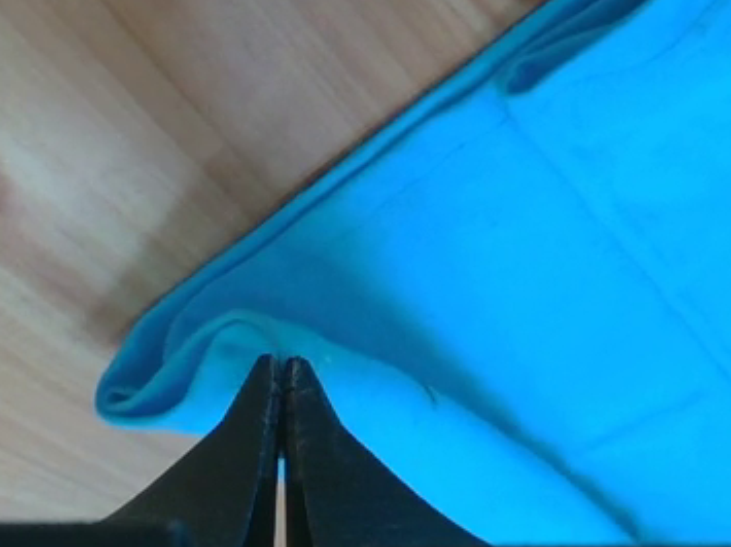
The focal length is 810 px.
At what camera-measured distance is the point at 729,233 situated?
0.780ft

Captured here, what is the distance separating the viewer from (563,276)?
0.228 metres

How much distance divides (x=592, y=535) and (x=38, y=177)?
0.259 m

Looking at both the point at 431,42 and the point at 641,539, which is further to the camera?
the point at 641,539

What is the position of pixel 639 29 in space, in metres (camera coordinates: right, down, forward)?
(0.056, -0.051, 0.172)

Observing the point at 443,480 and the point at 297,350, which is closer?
the point at 297,350

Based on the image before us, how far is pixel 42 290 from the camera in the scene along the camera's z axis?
6.84 inches

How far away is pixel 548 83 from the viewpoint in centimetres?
17.4

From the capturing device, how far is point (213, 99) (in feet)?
0.518

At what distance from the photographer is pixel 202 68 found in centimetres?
15.3

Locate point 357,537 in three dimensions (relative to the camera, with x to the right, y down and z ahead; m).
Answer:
(-0.001, 0.024, 0.073)

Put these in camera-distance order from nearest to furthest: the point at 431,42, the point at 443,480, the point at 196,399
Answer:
the point at 431,42 < the point at 196,399 < the point at 443,480

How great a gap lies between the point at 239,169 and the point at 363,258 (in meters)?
0.043

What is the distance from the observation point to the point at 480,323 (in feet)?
0.754

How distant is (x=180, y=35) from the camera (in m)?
0.146

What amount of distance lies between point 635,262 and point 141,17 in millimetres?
155

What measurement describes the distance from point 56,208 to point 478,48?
0.094 metres

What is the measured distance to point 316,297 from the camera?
0.202m

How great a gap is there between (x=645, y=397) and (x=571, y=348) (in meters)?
0.052

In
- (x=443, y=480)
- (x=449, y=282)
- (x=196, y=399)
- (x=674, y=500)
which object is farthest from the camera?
(x=674, y=500)

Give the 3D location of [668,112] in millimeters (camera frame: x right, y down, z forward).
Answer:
(71, -38, 196)

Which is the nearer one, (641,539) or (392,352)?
(392,352)

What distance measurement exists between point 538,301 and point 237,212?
96 millimetres
